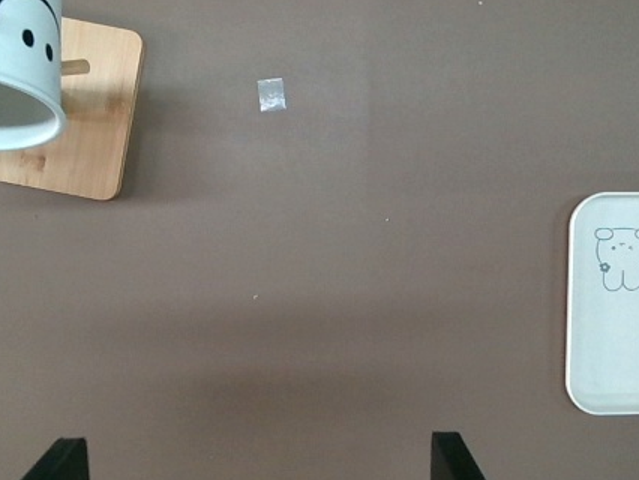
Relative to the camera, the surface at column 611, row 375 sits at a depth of 58.5 centimeters.
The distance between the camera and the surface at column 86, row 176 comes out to 53.5 centimeters.
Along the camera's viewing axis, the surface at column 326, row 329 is 56.7 centimeters out.
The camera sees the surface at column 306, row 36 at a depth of 54.3 centimeters.
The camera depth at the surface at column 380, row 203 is 56.0 centimeters.
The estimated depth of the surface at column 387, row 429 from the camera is 57.9 centimeters.
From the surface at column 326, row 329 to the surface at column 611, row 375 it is 28.7 centimeters.
